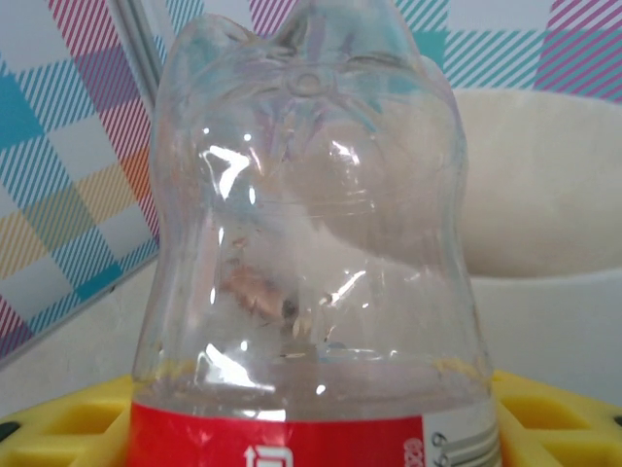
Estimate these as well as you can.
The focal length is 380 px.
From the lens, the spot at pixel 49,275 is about 643 millimeters away.
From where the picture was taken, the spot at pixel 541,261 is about 367 millimeters away.
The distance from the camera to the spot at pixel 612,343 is 168 millimeters.
